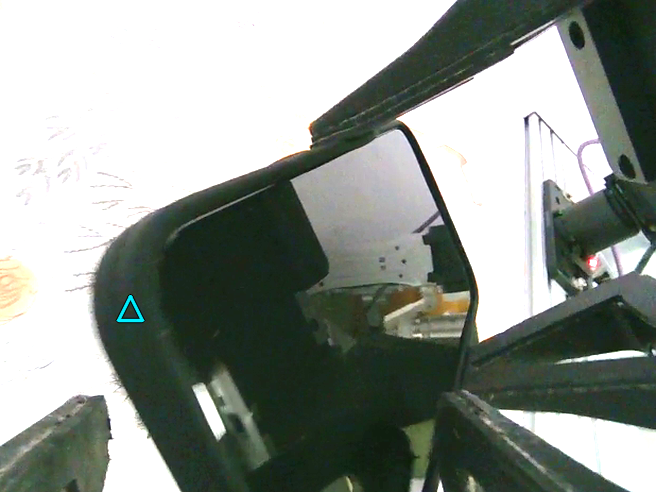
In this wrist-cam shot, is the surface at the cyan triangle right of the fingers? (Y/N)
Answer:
N
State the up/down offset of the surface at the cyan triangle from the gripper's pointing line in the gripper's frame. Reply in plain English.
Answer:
In end-effector coordinates, the vertical delta from the gripper's pointing axis to the surface at the cyan triangle is 1.6 inches up.
